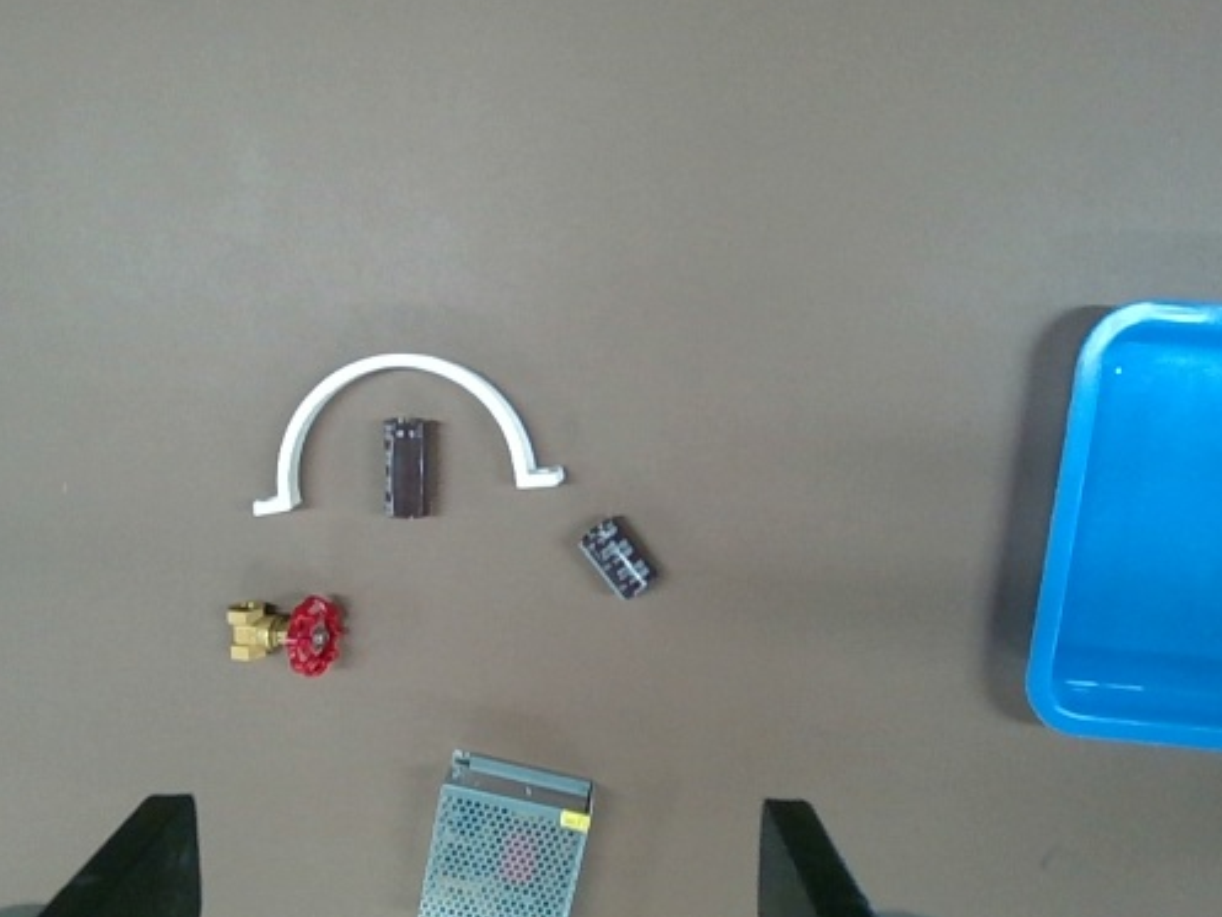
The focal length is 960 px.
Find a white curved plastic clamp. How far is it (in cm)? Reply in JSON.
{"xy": [534, 475], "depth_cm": 59.2}
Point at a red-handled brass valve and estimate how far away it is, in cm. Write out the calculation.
Position in the image: (311, 630)
Edges: (232, 645), (342, 633)
Size in pixels = √((342 - 232)² + (645 - 633)²) = 111 px
Actual size ≈ 7.5 cm
Distance from the camera = focal length · actual size / size in pixels = 960 · 7.5 / 111 = 64.9 cm
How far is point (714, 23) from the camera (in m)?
0.56
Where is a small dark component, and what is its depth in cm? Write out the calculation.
Position in the image: (611, 544)
Edges: (595, 525), (641, 592)
Size in pixels = √((641 - 595)² + (592 - 525)²) = 81 px
Actual size ≈ 5.1 cm
Distance from the camera = focal length · actual size / size in pixels = 960 · 5.1 / 81 = 60.4 cm
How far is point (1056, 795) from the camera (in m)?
0.62
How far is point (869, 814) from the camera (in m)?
0.63
